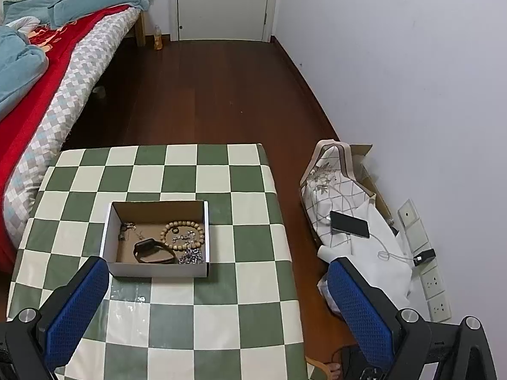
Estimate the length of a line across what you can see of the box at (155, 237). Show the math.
Real size ≈ 13.5 cm
Edges: (155, 201), (155, 277)
Apparent size = 277 - 201 = 76 px
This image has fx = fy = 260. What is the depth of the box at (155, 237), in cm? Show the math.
Distance = focal length · real size / apparent size = 260 · 13.5 / 76 = 46.2 cm
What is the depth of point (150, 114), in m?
1.442
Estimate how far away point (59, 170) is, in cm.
58.9
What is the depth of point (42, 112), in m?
0.700
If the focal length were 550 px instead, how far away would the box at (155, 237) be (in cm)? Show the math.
Distance = focal length · real size / apparent size = 550 · 13.5 / 76 = 97.7 cm
